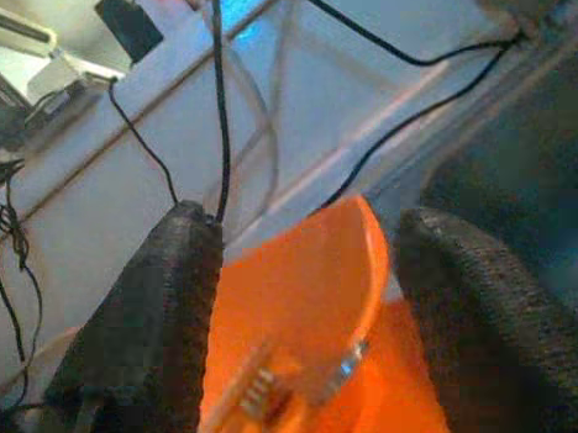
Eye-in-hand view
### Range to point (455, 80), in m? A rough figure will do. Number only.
0.51

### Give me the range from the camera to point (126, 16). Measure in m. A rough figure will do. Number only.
0.52

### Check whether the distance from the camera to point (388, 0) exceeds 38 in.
Nope.

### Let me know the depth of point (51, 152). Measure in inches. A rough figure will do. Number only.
19

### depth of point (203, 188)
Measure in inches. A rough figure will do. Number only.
20

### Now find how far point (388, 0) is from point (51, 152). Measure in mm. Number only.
372

